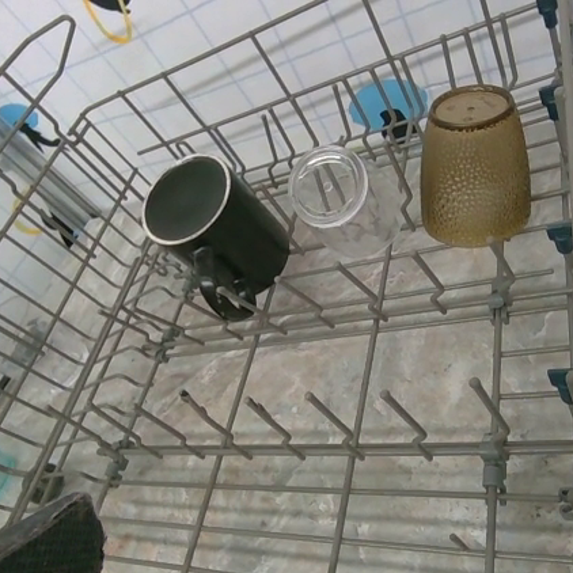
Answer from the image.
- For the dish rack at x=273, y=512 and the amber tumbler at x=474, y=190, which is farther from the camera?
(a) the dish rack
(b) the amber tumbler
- a
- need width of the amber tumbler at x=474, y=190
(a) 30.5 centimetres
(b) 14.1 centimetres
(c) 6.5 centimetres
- c
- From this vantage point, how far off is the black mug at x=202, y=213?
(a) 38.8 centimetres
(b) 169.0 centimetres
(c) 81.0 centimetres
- a
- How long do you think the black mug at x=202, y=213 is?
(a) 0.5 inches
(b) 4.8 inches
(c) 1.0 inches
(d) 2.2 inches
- b
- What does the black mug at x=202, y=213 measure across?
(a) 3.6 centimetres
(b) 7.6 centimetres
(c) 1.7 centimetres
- b
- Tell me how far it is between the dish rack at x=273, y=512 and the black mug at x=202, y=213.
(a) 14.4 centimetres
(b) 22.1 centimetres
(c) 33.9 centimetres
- b
